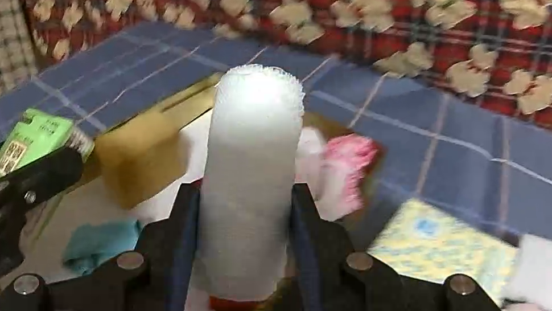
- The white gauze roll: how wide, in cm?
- 2.9 centimeters.
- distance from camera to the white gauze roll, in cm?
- 11.1 centimeters.
